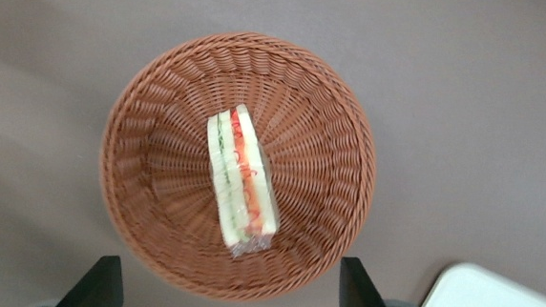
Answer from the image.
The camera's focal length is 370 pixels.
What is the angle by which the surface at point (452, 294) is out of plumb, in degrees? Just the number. 86
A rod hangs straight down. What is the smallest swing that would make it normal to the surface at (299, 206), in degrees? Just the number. 6
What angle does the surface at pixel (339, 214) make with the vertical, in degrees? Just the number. 25
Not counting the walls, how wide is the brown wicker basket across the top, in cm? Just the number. 27.1
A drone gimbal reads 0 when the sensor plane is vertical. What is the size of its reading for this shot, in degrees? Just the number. 80
